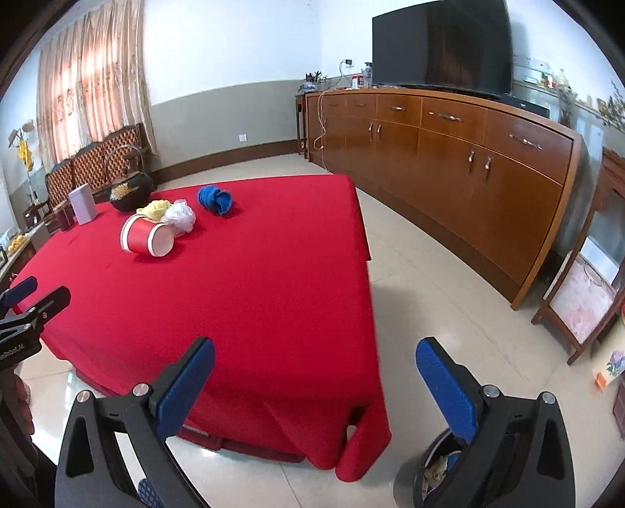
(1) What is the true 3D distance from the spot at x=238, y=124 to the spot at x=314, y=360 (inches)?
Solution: The distance is about 112.4 in.
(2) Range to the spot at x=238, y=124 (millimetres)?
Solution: That's 2278 mm.
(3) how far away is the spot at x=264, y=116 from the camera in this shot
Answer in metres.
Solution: That's 2.331 m.
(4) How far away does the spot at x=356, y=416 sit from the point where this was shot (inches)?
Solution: Maybe 7.6 in.
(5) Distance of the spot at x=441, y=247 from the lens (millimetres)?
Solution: It's about 1101 mm away.
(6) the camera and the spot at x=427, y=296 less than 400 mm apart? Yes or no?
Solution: no
